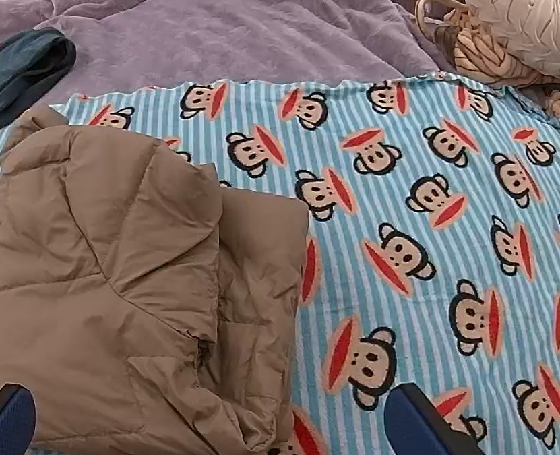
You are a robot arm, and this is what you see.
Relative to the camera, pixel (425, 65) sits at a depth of 24.5 inches.
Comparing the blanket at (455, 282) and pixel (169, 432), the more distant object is the blanket at (455, 282).
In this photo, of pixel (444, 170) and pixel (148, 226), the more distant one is pixel (444, 170).
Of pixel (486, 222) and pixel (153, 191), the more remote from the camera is pixel (486, 222).
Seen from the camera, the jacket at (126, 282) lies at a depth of 11.5 inches.
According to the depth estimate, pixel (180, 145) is 21.1 inches from the camera.
